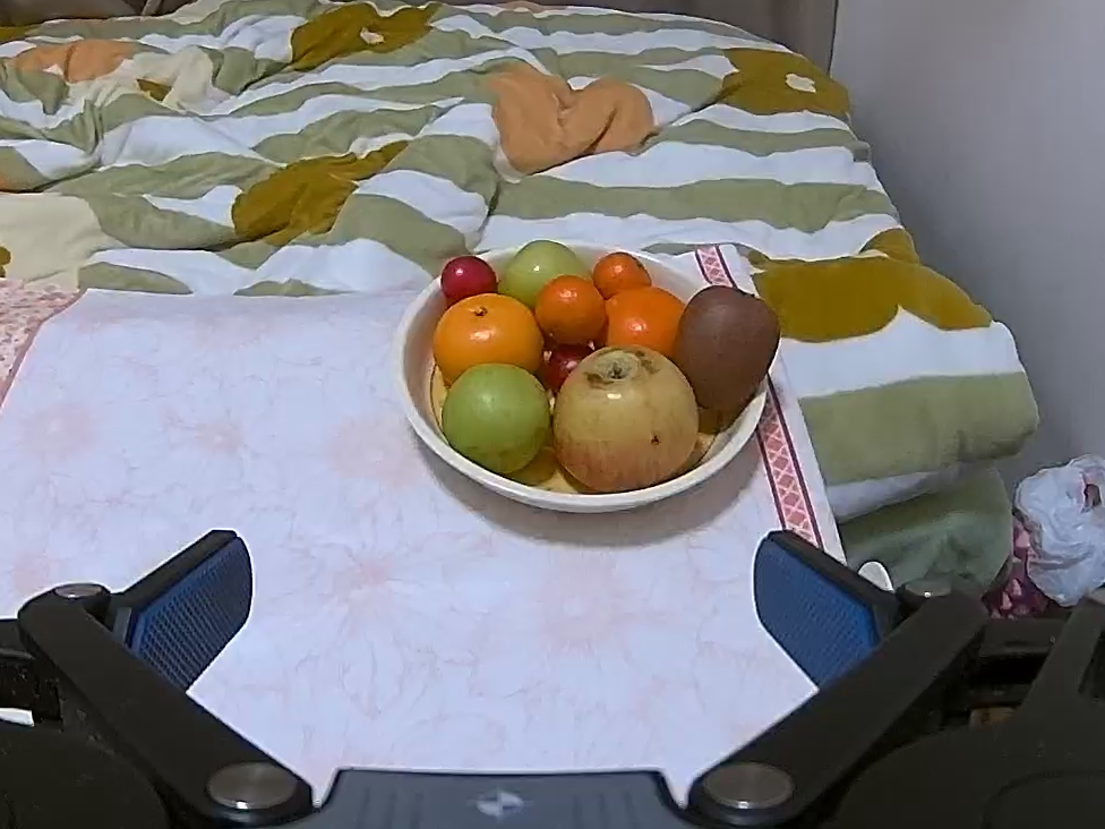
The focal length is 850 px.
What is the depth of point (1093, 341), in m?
0.75
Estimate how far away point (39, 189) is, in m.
0.98
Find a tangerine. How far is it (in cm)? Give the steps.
Pixel: (481, 332)
Endpoints: (432, 344), (539, 328)
Apparent size = √((539 − 432)² + (344 − 328)²) = 108 px
True size ≈ 5.7 cm
Distance from the camera = focal length × true size ÷ apparent size = 850 × 5.7 ÷ 108 = 44.9 cm
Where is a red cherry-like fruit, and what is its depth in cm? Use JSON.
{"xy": [469, 275], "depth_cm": 48.5}
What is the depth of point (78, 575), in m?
0.38
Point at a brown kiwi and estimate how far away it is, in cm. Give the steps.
Pixel: (726, 342)
Endpoints: (678, 333), (765, 377)
Apparent size = √((765 − 678)² + (377 − 333)²) = 97 px
True size ≈ 5.1 cm
Distance from the camera = focal length × true size ÷ apparent size = 850 × 5.1 ÷ 97 = 44.7 cm
